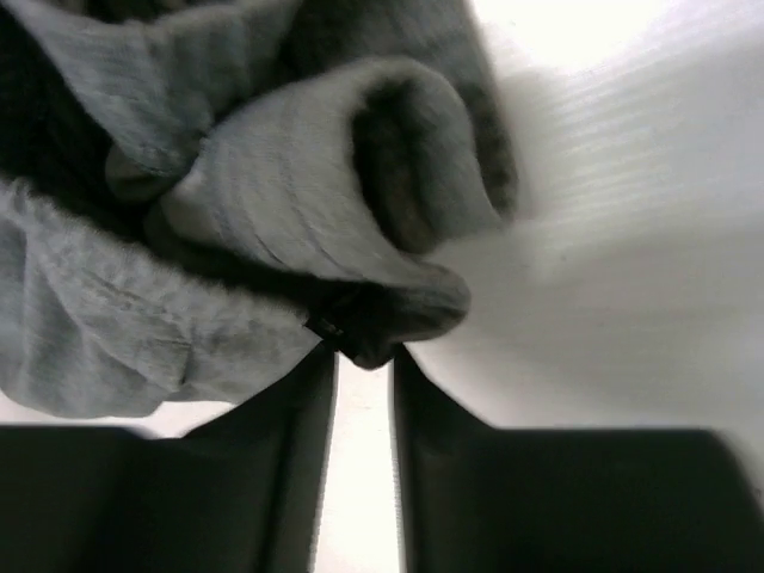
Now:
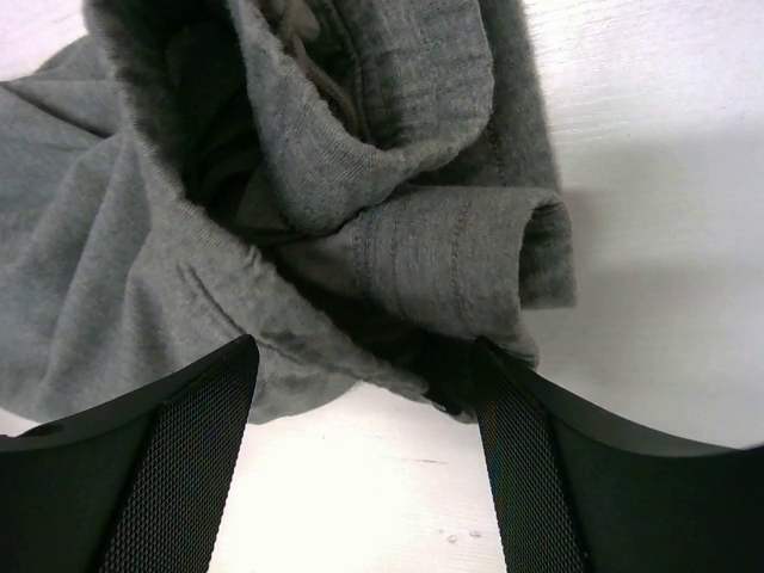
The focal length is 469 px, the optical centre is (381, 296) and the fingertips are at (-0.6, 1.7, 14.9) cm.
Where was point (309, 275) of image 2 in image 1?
[182, 228]
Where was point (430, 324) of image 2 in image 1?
[305, 267]
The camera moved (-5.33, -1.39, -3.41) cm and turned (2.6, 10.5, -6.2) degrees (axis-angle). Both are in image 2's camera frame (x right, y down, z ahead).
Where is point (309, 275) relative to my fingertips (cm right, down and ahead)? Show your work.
Match in image 1: (182, 228)
Lens distortion: small
Without the rotation = (182, 228) rotated by (-2.6, -10.5, 6.2) degrees = (81, 216)
Disparity in x = 81 - 309 = -228 px
Pixels from centre = 81 - 381 = -300 px
Depth = (focal length * move right - pixels from centre * move ahead) / disparity = (469 * (-5.33) - (-300) * (-3.41)) / (-228) = (-2499.77 - 1023) / (-228) = -3522.77 / (-228) = 15.5 cm
Right of the camera = (x - centre x) * depth / focal length = (309 - 381) * 15.5 / 469 = -2.4 cm
Down from the camera = (y - centre y) * depth / focal length = (275 - 296) * 15.5 / 469 = -0.7 cm
From the fingertips = (right, down, depth) - fingertips = (-2.4, -0.7, 15.5) - (-0.6, 1.7, 14.9) = (-1.8, -2.4, 0.6) cm
Is that point where the fingertips would close? no
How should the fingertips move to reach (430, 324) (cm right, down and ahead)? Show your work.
Match in image 1: (305, 267)
Lens distortion: small
Without the rotation = (305, 267) rotated by (-2.6, -10.5, 6.2) degrees = (216, 274)
Disparity in x = 216 - 430 = -214 px
Pixels from centre = 216 - 381 = -165 px
Depth = (focal length * move right - pixels from centre * move ahead) / disparity = (469 * (-5.33) - (-165) * (-3.41)) / (-214) = (-2499.77 - 562.65) / (-214) = -3062.42 / (-214) = 14.3 cm
Right of the camera = (x - centre x) * depth / focal length = (430 - 381) * 14.3 / 469 = 1.5 cm
Down from the camera = (y - centre y) * depth / focal length = (324 - 296) * 14.3 / 469 = 0.9 cm
From the fingertips = (right, down, depth) - fingertips = (1.5, 0.9, 14.3) - (-0.6, 1.7, 14.9) = (2.1, -0.8, -0.6) cm
Is that point where the fingertips would close? maybe
